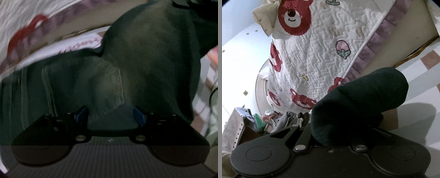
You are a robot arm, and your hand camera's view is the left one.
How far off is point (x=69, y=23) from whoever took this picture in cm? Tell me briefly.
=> Roughly 28.2 cm from the viewpoint.
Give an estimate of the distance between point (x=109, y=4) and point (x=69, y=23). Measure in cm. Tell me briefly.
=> Roughly 16.3 cm in a straight line.
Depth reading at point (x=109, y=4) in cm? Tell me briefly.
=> About 29.5 cm.
